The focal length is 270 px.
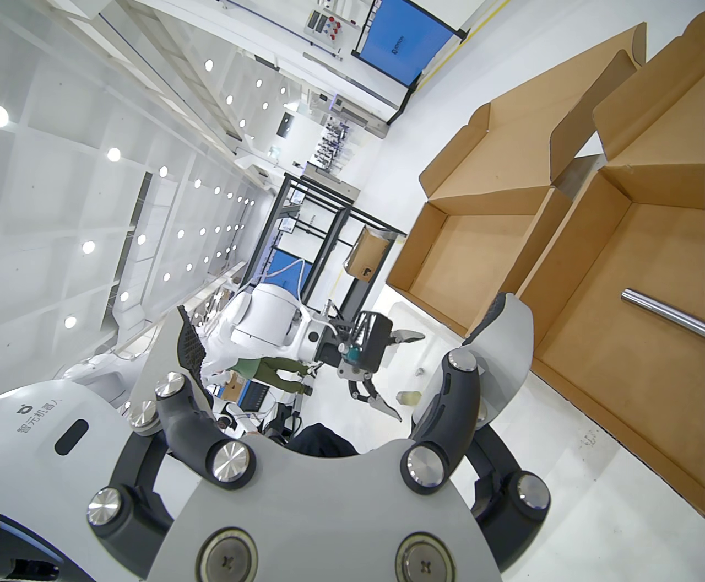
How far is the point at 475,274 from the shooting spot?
452 mm

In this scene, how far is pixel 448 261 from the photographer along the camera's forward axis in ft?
1.760

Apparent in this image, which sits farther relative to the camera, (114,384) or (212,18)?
(212,18)

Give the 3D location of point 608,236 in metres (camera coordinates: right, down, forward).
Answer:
(0.303, -0.049, 0.266)

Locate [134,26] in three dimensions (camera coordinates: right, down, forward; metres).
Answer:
(-2.430, -3.076, 2.909)

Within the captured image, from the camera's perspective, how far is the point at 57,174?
281.1 cm

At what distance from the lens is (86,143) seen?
117.69 inches

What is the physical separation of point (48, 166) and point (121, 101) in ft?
4.002

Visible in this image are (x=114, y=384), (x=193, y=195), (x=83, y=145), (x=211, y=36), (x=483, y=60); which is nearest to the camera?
(x=114, y=384)

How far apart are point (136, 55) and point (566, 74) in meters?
4.418

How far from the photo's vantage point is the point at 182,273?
5.520 metres

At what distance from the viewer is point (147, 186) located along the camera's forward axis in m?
4.135

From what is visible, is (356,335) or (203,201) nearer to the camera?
(356,335)

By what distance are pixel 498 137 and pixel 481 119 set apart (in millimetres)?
100

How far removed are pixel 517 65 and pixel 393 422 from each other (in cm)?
227.2

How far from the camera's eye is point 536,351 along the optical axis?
0.985 ft

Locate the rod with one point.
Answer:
(663, 311)

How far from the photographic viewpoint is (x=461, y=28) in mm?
2738
